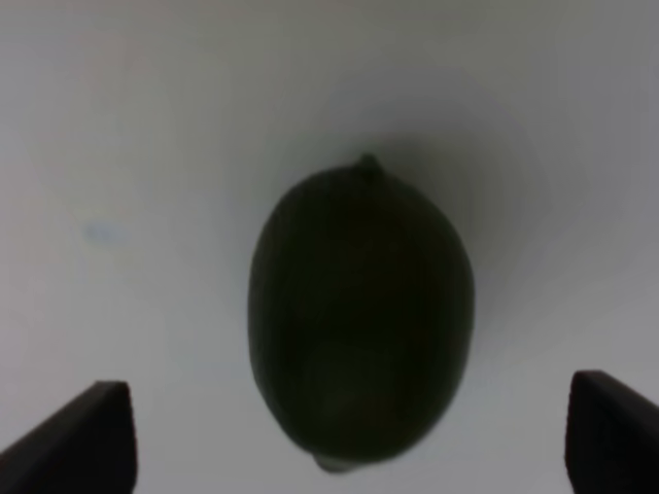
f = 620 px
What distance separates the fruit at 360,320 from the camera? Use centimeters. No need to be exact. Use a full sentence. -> Along the camera's viewing axis, the fruit at 360,320 is 14 cm out.
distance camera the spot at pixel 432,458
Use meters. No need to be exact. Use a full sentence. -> The spot at pixel 432,458 has a depth from the camera of 0.21 m.
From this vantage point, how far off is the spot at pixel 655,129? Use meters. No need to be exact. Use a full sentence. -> In camera coordinates, the spot at pixel 655,129 has a depth of 0.18 m.
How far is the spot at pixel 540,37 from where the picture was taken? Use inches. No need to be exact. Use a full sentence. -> From where the picture was taken, the spot at pixel 540,37 is about 7 in away.
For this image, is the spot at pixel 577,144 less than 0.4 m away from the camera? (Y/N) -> Y
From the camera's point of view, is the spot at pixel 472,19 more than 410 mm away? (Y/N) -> N
